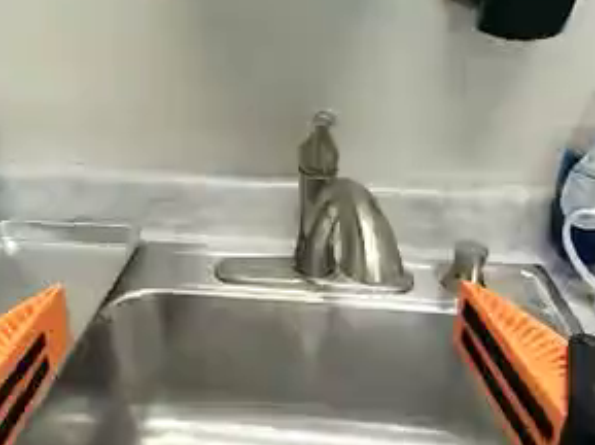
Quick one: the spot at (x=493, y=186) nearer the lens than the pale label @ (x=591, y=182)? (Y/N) N.
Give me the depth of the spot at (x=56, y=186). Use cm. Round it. 70 cm.
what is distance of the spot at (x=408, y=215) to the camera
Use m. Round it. 0.71 m.
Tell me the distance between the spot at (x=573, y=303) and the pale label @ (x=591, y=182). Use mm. 152 mm.
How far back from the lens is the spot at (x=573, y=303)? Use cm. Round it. 64 cm.
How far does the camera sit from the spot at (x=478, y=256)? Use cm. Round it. 63 cm.
